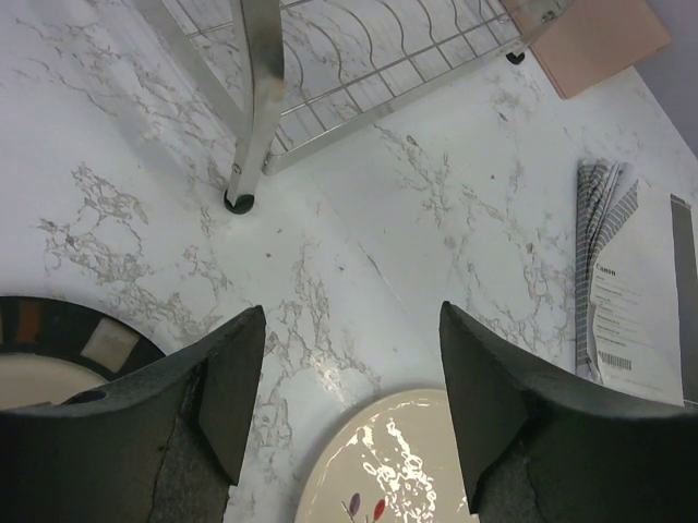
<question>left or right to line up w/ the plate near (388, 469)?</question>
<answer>Right, that's it.</answer>
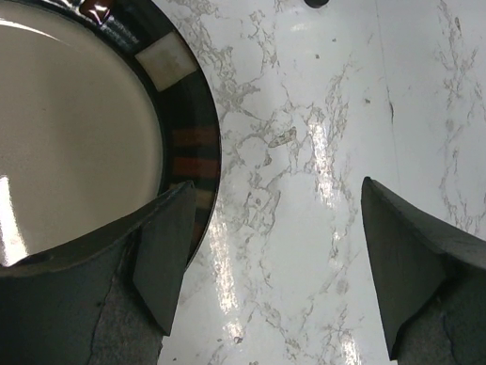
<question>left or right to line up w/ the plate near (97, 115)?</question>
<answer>Left, that's it.</answer>
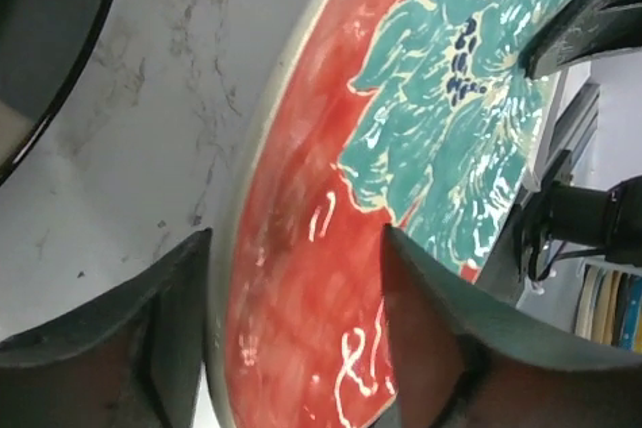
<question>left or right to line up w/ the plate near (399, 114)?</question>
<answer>Right, that's it.</answer>
